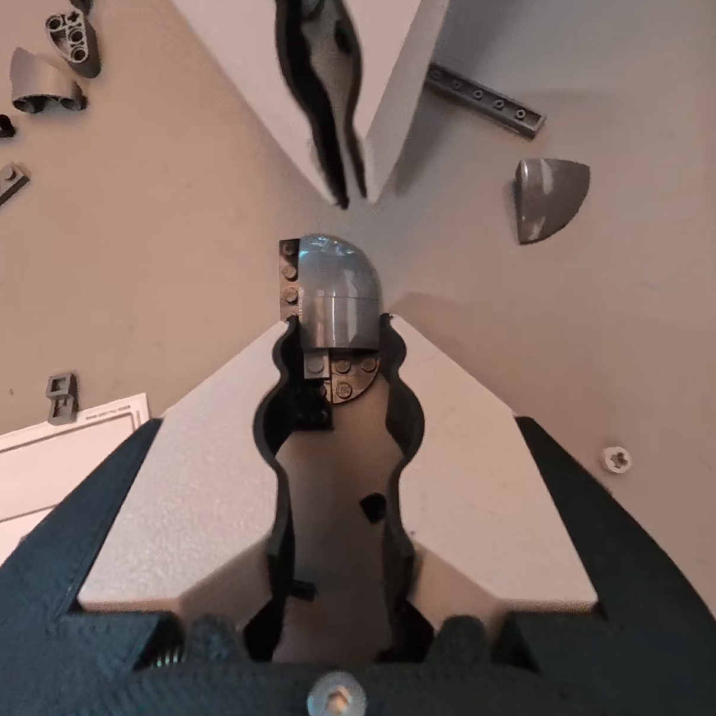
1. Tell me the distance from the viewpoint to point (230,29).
9.6 cm.
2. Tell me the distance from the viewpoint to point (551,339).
15.2 cm.
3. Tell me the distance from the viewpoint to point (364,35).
9.4 cm.
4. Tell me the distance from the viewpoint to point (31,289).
16.7 cm.
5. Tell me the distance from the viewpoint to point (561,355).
15.1 cm.
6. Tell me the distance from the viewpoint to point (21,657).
5.4 cm.
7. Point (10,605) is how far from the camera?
6.0 cm.
